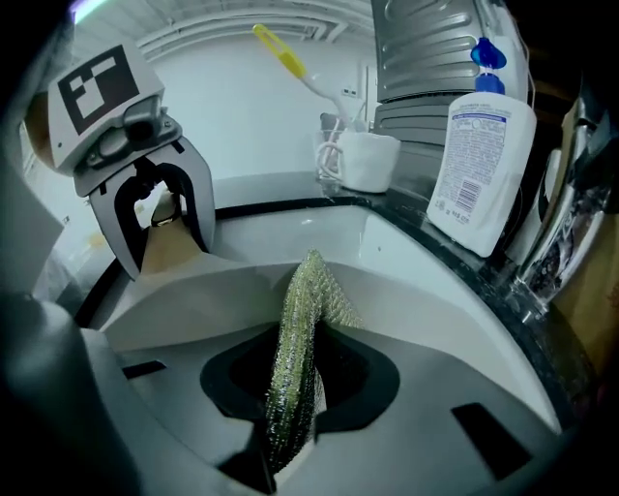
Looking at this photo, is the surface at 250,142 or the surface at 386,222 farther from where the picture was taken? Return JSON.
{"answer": "surface at 250,142"}
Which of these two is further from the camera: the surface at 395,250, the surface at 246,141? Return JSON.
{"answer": "surface at 246,141"}
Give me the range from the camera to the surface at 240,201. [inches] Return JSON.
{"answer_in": 7.2}
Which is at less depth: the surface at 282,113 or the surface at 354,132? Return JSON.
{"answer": "surface at 354,132"}
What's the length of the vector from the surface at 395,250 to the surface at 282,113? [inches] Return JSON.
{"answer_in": 81.7}
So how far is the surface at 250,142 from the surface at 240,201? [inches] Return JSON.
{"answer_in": 73.7}
